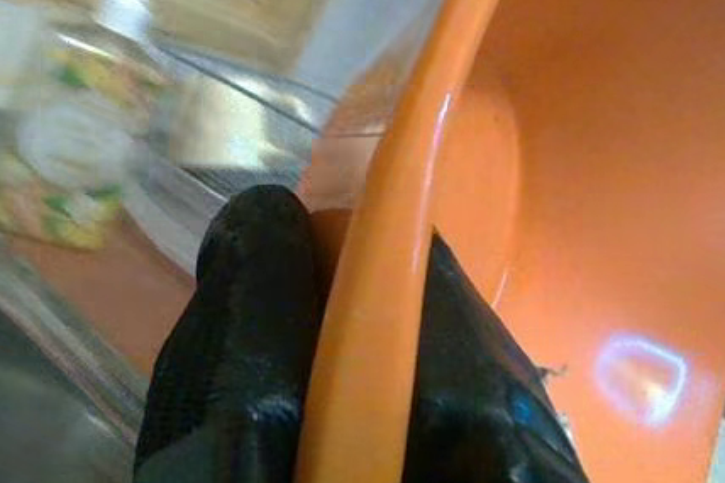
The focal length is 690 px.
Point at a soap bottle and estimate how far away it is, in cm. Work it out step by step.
Location: (56, 182)
Edges: (25, 85), (146, 130)
Size in the image = sqrt((146 - 25)^2 + (130 - 85)^2) = 129 px
Real size: about 7.1 cm
Distance = focal length * real size / size in the image = 690 * 7.1 / 129 = 38.0 cm
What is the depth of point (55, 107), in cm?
37.3
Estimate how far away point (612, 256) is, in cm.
17.8
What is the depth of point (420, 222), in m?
0.061
